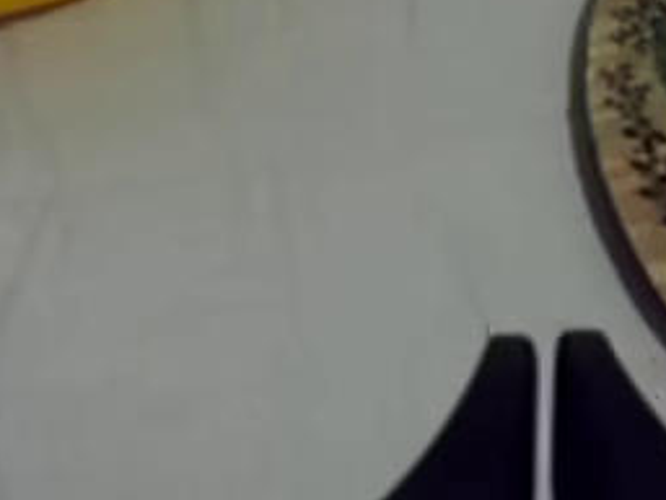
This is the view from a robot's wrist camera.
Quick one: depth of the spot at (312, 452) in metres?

~0.328 m.

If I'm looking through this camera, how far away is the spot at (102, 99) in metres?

~0.392 m.

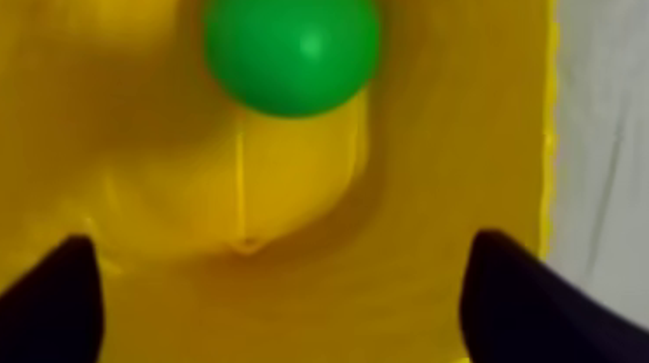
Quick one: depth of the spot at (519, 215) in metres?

~0.212 m.

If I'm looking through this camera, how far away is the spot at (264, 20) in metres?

~0.225 m.

